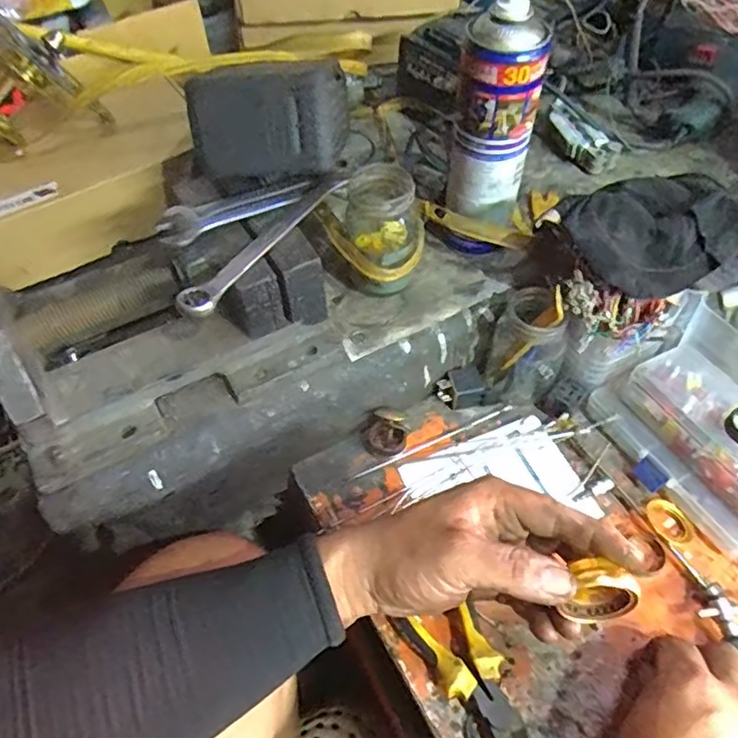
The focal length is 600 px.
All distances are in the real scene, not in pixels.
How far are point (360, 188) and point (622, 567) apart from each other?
13.80 inches

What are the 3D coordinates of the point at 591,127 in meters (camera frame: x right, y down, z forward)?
(0.244, -0.265, 0.656)

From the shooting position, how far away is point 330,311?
0.54 meters

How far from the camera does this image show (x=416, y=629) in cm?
42.6

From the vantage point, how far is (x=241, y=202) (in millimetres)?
487

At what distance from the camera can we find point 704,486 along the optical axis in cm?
49.2

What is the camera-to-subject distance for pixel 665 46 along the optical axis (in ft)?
2.41

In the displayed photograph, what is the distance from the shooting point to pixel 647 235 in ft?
1.58

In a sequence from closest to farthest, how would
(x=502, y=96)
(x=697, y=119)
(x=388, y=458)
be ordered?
(x=502, y=96)
(x=388, y=458)
(x=697, y=119)

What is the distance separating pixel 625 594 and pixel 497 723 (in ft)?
0.43

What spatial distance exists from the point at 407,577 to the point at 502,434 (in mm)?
245

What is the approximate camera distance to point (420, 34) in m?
0.66

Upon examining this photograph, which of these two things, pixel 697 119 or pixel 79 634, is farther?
pixel 697 119

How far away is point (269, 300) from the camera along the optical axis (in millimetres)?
461

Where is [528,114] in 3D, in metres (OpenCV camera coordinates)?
(0.126, -0.202, 0.474)

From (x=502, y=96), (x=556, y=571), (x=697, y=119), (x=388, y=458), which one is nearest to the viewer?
(x=556, y=571)

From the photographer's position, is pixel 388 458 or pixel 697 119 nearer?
pixel 388 458

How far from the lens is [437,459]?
53.1 centimetres

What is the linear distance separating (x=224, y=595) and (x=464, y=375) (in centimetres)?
31.1

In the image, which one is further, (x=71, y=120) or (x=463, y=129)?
(x=71, y=120)

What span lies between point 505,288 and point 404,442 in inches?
6.87

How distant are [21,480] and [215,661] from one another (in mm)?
850

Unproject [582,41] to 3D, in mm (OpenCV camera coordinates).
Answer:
(273, -418, 764)
